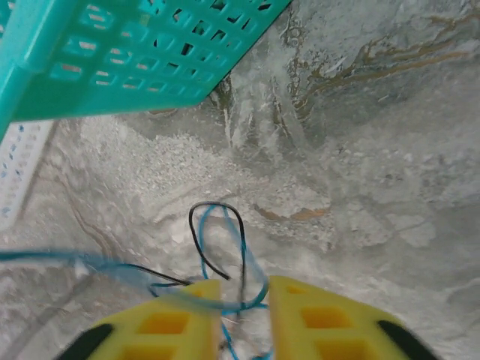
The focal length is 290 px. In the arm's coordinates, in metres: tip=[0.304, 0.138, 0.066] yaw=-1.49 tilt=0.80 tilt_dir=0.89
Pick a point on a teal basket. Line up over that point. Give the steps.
Teal basket: at (79, 58)
Going straight down, the gripper lands at: (310, 263)
Gap right in the picture ≈ -0.030 m
Gap up in the picture ≈ 0.072 m
Picture right, in the arm's axes = (cos(yaw), sin(yaw)) = (cos(-1.49), sin(-1.49)) = (0.081, -0.997)
Picture up, in the arm's axes = (-sin(yaw), cos(yaw)) = (0.997, 0.081)
Move = gap right × picture right + gap up × picture up = -0.030 × (0.081, -0.997) + 0.072 × (0.997, 0.081) = (0.069, 0.036) m
Target = tip + move = (0.304, 0.138) + (0.069, 0.036) = (0.373, 0.174) m
Distance to move = √(0.069² + 0.036²) = 0.078 m
Already lined up (within 0.02 m)? 0.078 ≥ 0.02, so no
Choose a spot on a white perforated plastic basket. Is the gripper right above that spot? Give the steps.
White perforated plastic basket: at (22, 145)
Going straight down, the gripper lands at: (310, 263)
Gap right in the picture ≈ -0.255 m
Gap up in the picture ≈ 0.083 m
Picture right, in the arm's axes = (cos(yaw), sin(yaw)) = (cos(-1.49), sin(-1.49)) = (0.081, -0.997)
Picture up, in the arm's axes = (-sin(yaw), cos(yaw)) = (0.997, 0.081)
Move = gap right × picture right + gap up × picture up = -0.255 × (0.081, -0.997) + 0.083 × (0.997, 0.081) = (0.062, 0.261) m
Target = tip + move = (0.304, 0.138) + (0.062, 0.261) = (0.366, 0.399) m
Distance to move = √(0.062² + 0.261²) = 0.268 m
Lined up (within 0.02 m)? 0.268 ≥ 0.02, so no
